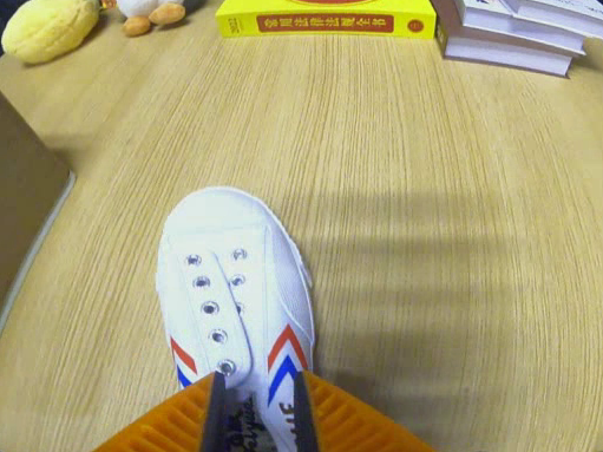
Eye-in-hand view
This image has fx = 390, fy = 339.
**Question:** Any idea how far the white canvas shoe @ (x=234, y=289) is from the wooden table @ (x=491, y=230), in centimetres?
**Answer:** 18.0 cm.

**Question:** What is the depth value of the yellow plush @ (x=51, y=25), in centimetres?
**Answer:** 40.8 cm.

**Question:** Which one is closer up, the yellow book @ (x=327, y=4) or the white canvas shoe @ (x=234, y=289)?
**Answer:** The white canvas shoe.

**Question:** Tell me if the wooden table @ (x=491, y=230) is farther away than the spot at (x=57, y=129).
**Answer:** No.

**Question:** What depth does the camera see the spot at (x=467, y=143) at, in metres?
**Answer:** 0.293 m.

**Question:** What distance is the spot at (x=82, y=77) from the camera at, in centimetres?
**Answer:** 41.4 cm.

